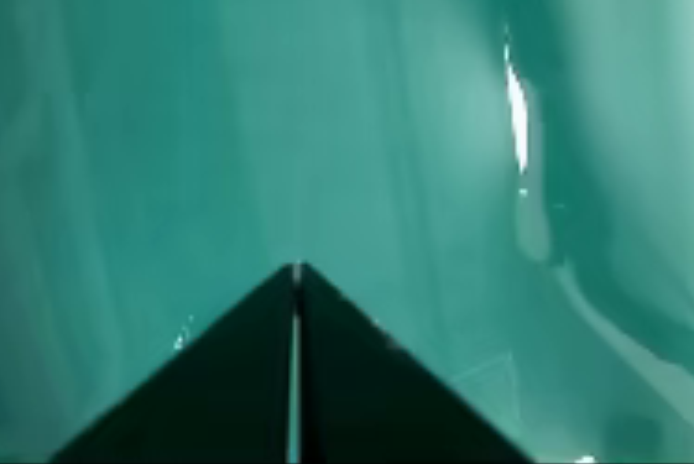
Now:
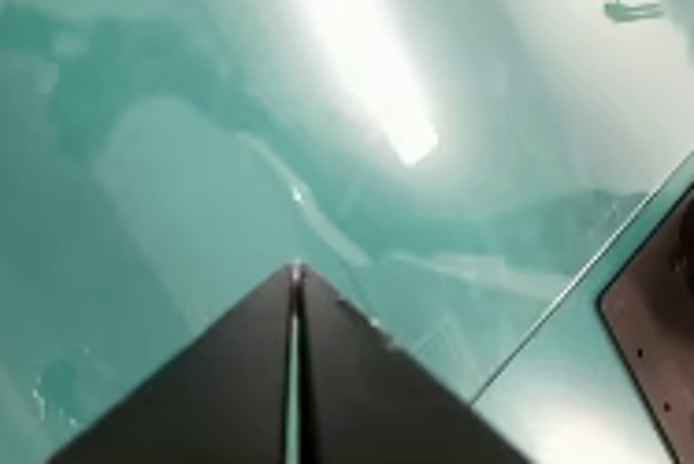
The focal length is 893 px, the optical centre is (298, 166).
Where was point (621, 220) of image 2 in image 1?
out of view
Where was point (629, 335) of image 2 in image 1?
out of view
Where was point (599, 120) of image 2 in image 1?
out of view
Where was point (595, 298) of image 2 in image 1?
out of view
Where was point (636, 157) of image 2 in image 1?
out of view
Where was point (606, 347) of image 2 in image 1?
out of view
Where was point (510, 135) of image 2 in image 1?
out of view
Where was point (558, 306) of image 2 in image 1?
out of view
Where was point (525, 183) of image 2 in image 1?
out of view
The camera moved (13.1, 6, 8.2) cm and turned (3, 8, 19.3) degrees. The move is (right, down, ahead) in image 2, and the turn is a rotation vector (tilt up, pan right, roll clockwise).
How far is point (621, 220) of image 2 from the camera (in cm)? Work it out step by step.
Same point in image 1: out of view, so can't triangulate
Estimated depth ≈ 66.3 cm
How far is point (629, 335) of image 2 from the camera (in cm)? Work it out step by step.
Same point in image 1: out of view, so can't triangulate
Estimated depth ≈ 65.3 cm
